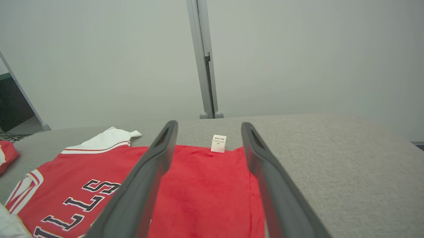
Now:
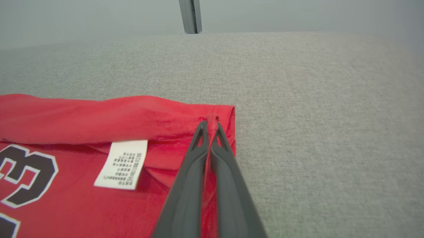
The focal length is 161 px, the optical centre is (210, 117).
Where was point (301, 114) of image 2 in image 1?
[300, 177]
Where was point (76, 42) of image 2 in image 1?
[134, 126]
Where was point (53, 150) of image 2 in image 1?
hidden
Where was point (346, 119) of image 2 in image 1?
[330, 178]
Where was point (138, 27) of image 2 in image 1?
[169, 109]
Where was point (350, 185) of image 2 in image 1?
[337, 221]
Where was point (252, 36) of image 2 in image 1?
[260, 121]
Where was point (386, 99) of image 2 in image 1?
[357, 163]
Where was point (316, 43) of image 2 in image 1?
[305, 124]
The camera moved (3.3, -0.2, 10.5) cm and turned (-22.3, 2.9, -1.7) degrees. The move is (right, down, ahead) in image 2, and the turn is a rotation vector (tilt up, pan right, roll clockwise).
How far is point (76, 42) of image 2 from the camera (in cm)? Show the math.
Match in image 1: (134, 126)
Lens distortion: too large to triangulate
Depth ≈ 31.0 cm
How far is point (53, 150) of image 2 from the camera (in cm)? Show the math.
Match in image 1: hidden, so can't triangulate
Depth ≈ 13.2 cm
